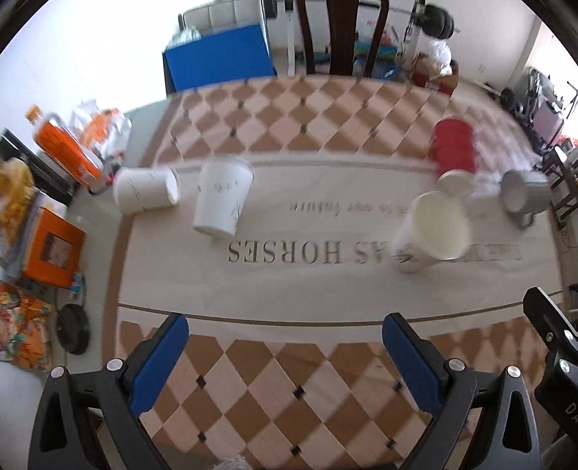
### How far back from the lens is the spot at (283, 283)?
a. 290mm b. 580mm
a.

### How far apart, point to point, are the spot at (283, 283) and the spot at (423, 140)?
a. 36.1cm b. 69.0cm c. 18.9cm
a.

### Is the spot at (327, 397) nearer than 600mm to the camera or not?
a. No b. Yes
b.

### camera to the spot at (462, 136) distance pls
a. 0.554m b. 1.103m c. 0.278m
c.

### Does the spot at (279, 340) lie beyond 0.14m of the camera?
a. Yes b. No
a.

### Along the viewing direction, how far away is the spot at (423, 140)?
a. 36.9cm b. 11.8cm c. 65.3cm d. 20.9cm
a.

